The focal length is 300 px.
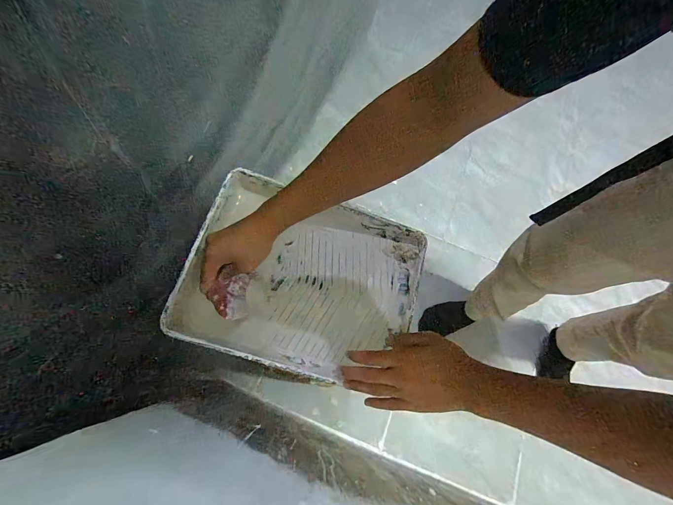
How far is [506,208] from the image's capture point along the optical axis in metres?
1.068

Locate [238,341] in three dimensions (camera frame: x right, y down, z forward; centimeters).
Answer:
(-14.9, 13.5, 45.5)

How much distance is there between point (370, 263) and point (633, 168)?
1.249ft

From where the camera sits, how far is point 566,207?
1.612ft

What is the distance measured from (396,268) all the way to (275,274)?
208 mm

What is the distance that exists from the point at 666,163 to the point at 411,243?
0.328m

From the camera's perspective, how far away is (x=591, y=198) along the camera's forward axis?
17.83 inches

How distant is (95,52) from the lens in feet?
1.156

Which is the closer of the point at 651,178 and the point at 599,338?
the point at 651,178

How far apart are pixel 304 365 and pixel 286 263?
6.60 inches

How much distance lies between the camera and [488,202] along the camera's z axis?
106.5cm

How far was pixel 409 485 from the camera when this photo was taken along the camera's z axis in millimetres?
663

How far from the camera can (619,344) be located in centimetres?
62.1

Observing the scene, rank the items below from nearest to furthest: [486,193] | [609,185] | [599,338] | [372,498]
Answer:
[609,185] < [372,498] < [599,338] < [486,193]

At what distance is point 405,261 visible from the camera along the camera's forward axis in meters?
0.520

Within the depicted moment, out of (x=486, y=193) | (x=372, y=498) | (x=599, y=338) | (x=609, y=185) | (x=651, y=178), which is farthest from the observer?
(x=486, y=193)

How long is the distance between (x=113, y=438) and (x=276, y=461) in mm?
248

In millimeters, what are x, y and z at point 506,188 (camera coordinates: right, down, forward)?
(595, -224, 1046)

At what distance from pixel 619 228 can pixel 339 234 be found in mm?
418

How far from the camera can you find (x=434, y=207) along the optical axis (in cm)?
106.8

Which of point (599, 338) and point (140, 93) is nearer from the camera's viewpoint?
point (140, 93)

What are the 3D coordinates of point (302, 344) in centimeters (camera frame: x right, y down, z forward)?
(-5.4, 14.7, 47.7)

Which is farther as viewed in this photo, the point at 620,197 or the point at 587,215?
the point at 587,215
